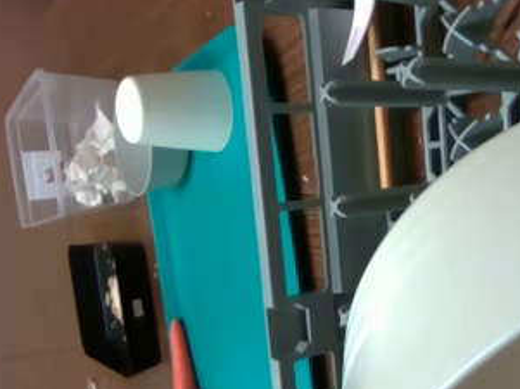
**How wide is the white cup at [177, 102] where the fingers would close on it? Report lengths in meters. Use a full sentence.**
For the white cup at [177, 102], the width is 0.065m.

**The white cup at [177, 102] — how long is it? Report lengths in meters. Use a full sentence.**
A ruler laid along the white cup at [177, 102] would read about 0.100m.

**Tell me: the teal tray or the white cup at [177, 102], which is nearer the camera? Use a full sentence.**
Of the teal tray and the white cup at [177, 102], the one in front from the camera's view is the white cup.

